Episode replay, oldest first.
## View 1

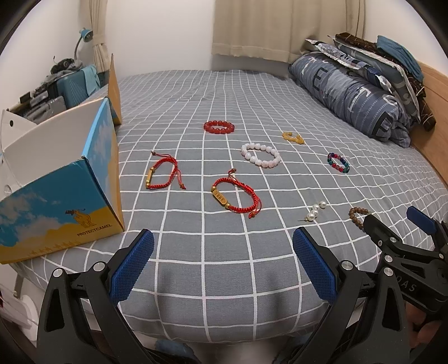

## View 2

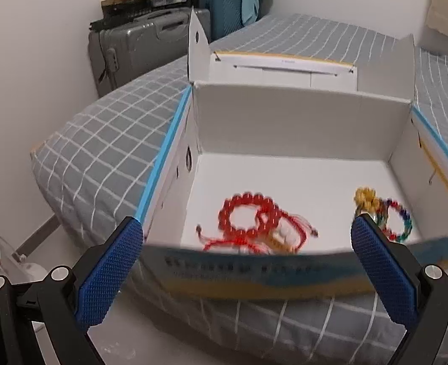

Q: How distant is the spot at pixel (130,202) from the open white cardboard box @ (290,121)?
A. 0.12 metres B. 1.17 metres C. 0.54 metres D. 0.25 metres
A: D. 0.25 metres
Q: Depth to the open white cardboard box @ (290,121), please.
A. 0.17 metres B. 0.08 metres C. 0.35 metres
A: C. 0.35 metres
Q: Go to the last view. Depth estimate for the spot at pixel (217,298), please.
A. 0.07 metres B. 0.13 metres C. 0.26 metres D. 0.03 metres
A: C. 0.26 metres
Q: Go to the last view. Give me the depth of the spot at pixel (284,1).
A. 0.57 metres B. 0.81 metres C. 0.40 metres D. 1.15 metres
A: D. 1.15 metres
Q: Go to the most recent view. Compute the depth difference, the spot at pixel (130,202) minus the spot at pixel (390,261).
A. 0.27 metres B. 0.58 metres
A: A. 0.27 metres
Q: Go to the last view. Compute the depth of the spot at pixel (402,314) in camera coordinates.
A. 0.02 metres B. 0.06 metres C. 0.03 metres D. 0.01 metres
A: B. 0.06 metres
